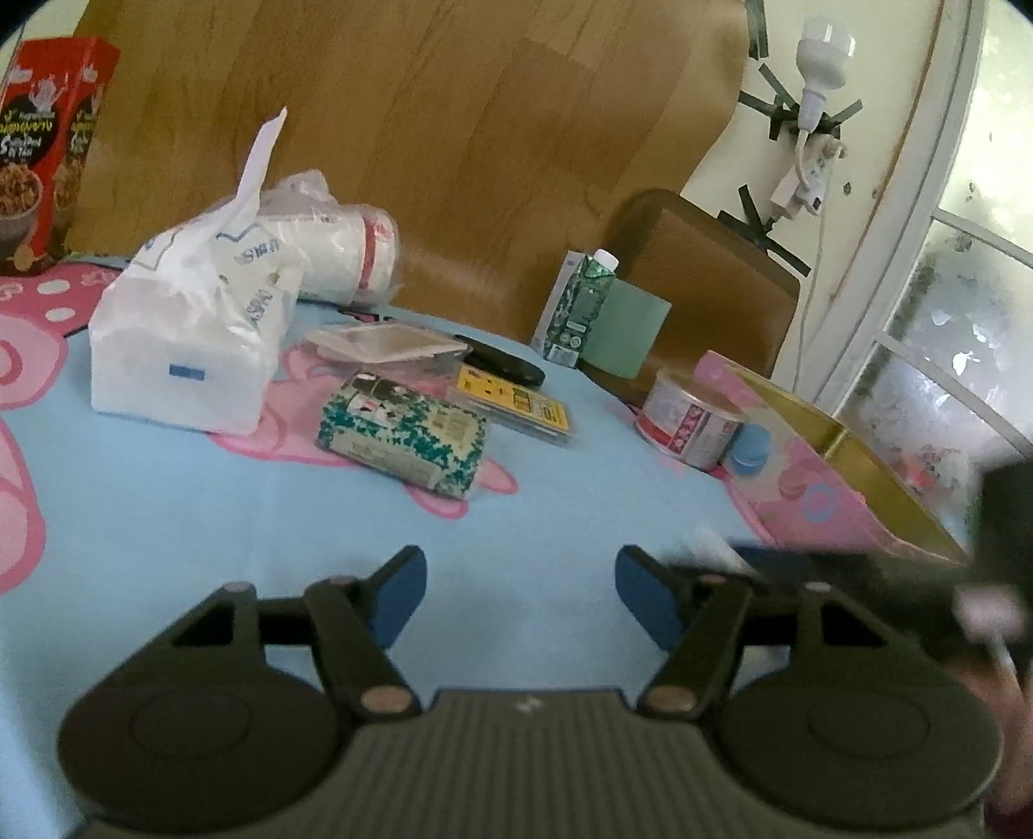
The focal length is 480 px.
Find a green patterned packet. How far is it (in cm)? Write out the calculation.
Position in the image: (381, 423)
Endpoints: (327, 402), (479, 462)
Span in pixels = √((479 - 327)² + (462 - 402)²) = 163 px
Real span ≈ 7.3 cm
Depth = focal length · real span / span in pixels = 480 · 7.3 / 163 = 21.5 cm
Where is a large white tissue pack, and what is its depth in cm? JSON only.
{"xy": [188, 333], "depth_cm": 15.2}
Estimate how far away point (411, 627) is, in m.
0.15
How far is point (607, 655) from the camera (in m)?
0.18
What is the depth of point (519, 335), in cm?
55.5
